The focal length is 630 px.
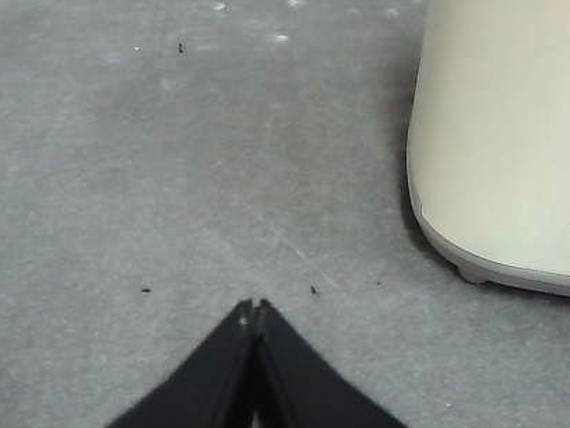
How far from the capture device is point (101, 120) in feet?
1.252

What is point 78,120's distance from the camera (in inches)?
15.04

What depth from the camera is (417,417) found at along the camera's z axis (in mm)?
226

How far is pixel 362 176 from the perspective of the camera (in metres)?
0.335

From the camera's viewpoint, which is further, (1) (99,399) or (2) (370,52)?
(2) (370,52)

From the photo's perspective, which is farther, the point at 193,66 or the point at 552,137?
the point at 193,66

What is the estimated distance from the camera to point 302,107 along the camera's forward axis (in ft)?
1.285

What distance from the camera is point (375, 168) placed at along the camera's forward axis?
341 millimetres

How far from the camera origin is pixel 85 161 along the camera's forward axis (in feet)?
1.146

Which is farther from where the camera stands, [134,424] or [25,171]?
[25,171]

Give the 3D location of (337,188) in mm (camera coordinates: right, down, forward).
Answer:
(27, -13, 328)

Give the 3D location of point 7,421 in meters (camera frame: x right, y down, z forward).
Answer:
(-0.098, 0.074, 0.224)

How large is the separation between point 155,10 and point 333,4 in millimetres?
147

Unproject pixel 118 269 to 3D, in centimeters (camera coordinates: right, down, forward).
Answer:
(-7.5, 2.5, 28.3)

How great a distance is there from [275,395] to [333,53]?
1.259 feet

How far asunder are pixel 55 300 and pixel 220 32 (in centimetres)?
28.0

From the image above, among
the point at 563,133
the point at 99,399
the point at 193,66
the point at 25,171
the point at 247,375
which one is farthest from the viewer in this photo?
the point at 193,66

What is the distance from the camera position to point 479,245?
0.251 m

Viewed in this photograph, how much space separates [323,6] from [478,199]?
32.5cm

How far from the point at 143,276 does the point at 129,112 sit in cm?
14.7

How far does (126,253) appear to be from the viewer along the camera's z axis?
0.954 ft

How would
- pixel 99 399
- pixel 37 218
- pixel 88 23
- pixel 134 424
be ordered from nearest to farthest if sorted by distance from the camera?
pixel 134 424, pixel 99 399, pixel 37 218, pixel 88 23

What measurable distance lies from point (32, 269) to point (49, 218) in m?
0.036
